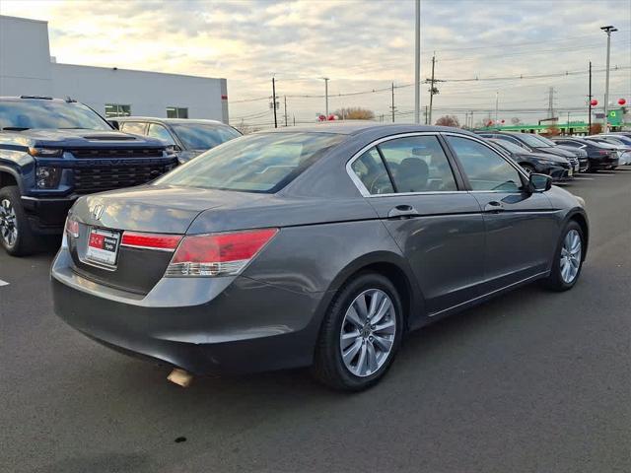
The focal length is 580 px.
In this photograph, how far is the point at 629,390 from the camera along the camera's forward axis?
3.50m

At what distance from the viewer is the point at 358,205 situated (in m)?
3.46

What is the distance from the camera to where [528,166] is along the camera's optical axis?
15469 millimetres

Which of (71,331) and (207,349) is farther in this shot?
(71,331)

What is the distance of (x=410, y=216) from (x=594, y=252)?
15.6 ft

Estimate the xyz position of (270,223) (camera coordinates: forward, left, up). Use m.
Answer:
(3.01, 0.23, 0.07)

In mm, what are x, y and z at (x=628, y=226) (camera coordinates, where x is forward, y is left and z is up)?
(9602, -5209, 172)

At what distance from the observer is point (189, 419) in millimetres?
3219

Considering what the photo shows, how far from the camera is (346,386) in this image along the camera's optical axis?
11.2ft

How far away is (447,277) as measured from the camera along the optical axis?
4012 millimetres

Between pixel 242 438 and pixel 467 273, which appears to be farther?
pixel 467 273

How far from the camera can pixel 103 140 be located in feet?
22.7

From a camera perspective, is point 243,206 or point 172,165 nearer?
point 243,206

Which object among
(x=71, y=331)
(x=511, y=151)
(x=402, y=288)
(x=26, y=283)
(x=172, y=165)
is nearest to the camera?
(x=402, y=288)

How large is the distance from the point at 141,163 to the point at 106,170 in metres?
0.46

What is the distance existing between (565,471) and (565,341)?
5.91ft

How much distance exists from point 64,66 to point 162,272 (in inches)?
1318

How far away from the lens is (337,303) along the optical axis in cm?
327

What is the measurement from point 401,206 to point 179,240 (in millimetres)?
1491

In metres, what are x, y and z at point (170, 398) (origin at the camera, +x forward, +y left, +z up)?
(3.48, 0.88, -0.98)

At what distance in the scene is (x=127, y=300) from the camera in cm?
303

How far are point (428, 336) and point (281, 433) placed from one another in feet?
5.80

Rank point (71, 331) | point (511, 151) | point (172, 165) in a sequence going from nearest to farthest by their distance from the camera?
point (71, 331)
point (172, 165)
point (511, 151)
